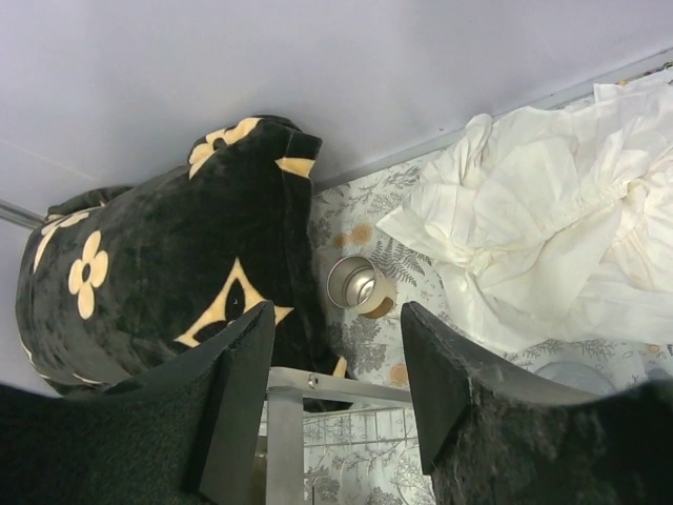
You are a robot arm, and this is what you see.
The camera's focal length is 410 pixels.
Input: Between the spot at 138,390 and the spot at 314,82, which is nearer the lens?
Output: the spot at 138,390
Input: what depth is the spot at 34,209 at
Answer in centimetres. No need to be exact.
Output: roughly 86 cm
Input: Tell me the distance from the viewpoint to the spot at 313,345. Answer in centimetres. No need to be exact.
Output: roughly 57 cm
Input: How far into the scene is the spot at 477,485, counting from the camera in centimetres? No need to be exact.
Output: roughly 7 cm
